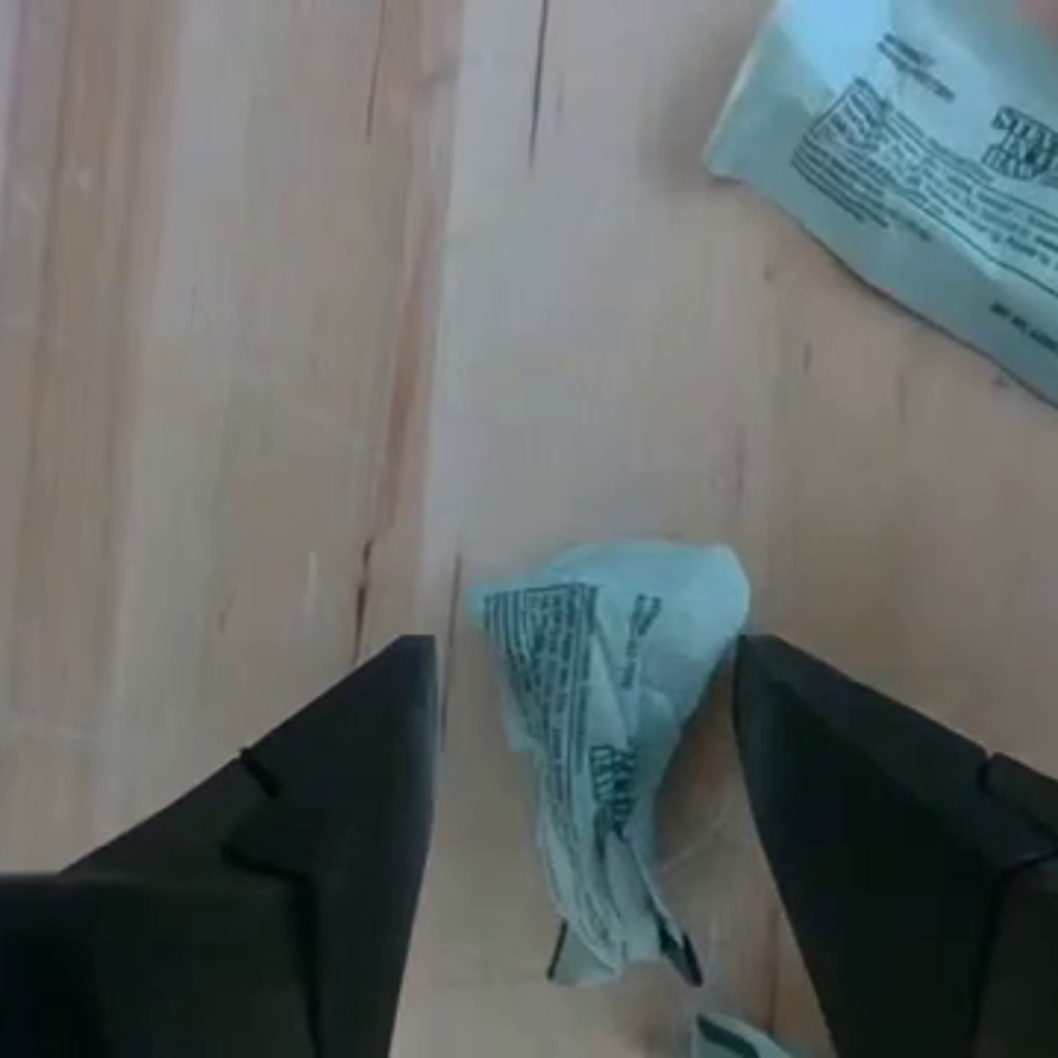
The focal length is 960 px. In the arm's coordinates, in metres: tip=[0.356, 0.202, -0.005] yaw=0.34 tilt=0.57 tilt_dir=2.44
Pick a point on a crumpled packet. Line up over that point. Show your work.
Crumpled packet: pixel (598, 721)
Where the gripper would land: (610, 686)
Gap right in the image ≈ -0.001 m
Gap up in the image ≈ -0.004 m
Image right, in the arm's axes = (cos(yaw), sin(yaw)) = (cos(0.34), sin(0.34)) = (0.943, 0.333)
Image up, in the arm's axes = (-sin(yaw), cos(yaw)) = (-0.333, 0.943)
Move = gap right × image right + gap up × image up = -0.001 × (0.943, 0.333) + (-0.004) × (-0.333, 0.943) = (0.000, -0.004) m
Target = tip + move = (0.356, 0.202) + (0.000, -0.004) = (0.356, 0.198) m
Length of the move = √(0.000² + (-0.004)²) = 0.004 m
Lined up to begin with (within 0.02 m)? 0.004 < 0.02, so yes
